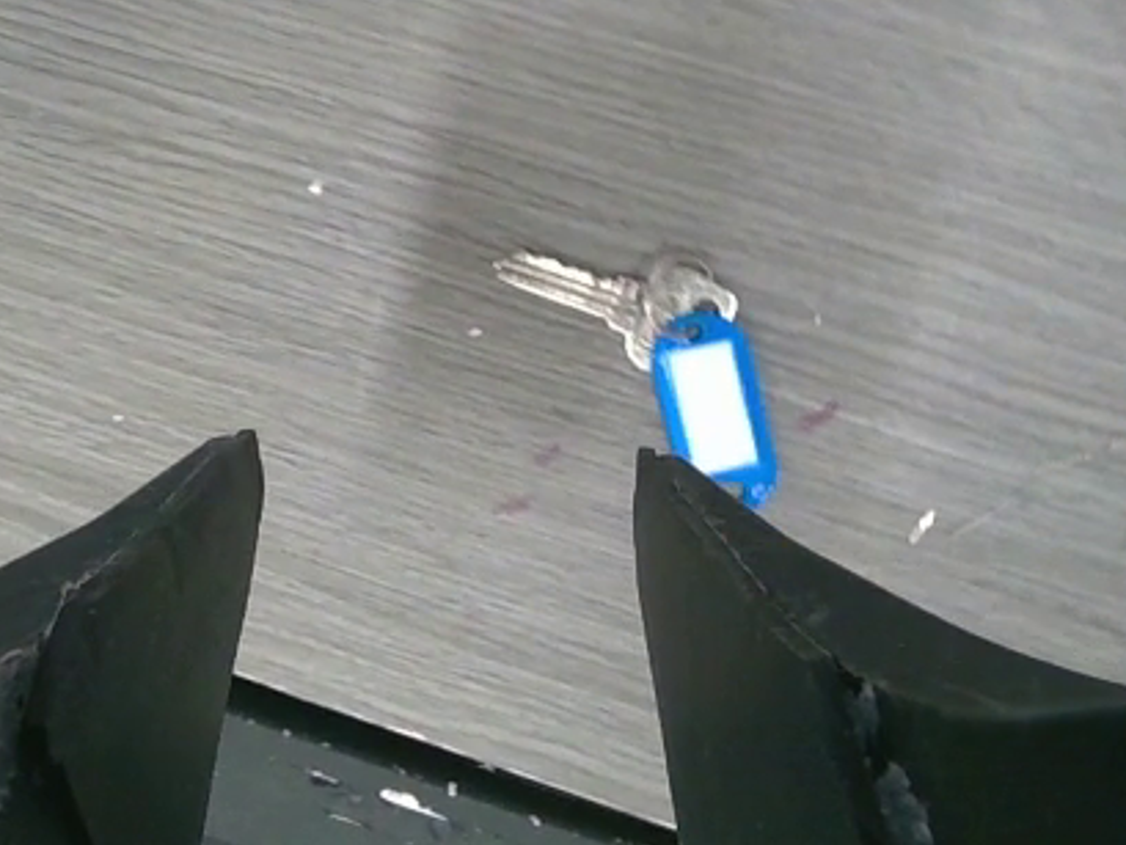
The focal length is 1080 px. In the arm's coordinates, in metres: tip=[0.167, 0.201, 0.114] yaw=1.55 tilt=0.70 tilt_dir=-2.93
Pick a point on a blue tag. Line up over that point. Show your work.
Blue tag: pixel (706, 364)
Going straight down, the gripper lands at: (532, 342)
Offset right in the picture ≈ 0.039 m
Offset up in the picture ≈ -0.003 m
Picture right, in the arm's axes = (cos(yaw), sin(yaw)) = (cos(1.55), sin(1.55)) = (0.021, 1.000)
Picture up, in the arm's axes = (-sin(yaw), cos(yaw)) = (-1.000, 0.021)
Move = offset right × picture right + offset up × picture up = 0.039 × (0.021, 1.000) + (-0.003) × (-1.000, 0.021) = (0.004, 0.039) m
Goal = tip + move = (0.167, 0.201) + (0.004, 0.039) = (0.171, 0.240) m
Distance to move = √(0.004² + 0.039²) = 0.039 m
Lined up before moving (within 0.02 m)? 0.039 ≥ 0.02, so no
